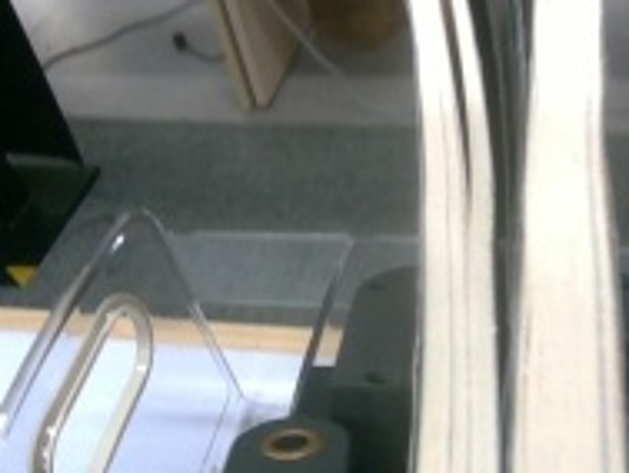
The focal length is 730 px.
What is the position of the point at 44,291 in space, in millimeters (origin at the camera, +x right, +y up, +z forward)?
(-494, -106, 1445)

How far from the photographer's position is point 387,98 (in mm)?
1700

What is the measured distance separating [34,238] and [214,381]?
4.032 feet

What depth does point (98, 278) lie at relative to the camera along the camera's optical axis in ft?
0.87

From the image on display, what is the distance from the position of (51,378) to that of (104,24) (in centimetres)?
212.4

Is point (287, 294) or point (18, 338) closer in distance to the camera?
point (287, 294)

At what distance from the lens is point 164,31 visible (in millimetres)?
2114

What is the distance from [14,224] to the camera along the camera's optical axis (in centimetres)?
156.3

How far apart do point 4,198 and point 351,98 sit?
2.491 feet

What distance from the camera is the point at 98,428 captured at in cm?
39.2

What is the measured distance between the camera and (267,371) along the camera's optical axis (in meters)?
0.40

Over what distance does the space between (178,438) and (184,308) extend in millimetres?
91

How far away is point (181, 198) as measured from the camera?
157.3 centimetres

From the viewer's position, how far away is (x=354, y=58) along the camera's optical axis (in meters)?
1.85

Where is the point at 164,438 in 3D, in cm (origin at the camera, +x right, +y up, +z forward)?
(-7.4, -10.2, 37.7)

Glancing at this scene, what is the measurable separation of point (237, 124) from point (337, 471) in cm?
169.3

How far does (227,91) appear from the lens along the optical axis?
183.7 cm

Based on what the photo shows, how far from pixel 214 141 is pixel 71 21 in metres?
0.83

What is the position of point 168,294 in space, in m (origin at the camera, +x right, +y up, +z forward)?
(-0.058, -0.024, 0.309)
